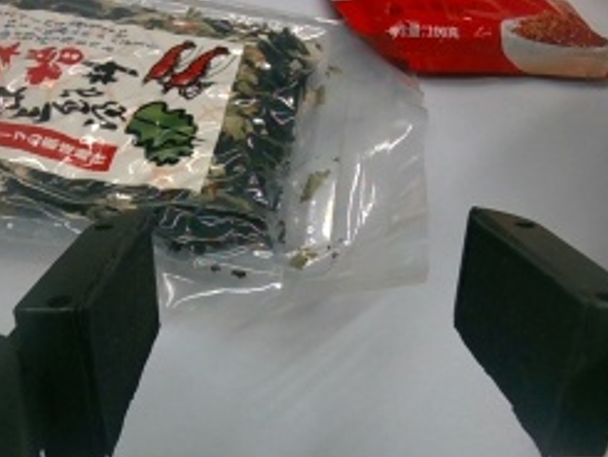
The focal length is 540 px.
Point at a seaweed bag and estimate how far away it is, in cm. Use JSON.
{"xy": [53, 103], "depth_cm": 20.7}
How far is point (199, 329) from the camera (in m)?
0.17
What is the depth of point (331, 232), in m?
0.18
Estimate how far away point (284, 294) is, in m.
0.17
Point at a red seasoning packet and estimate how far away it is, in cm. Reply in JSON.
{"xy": [447, 23], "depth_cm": 25.8}
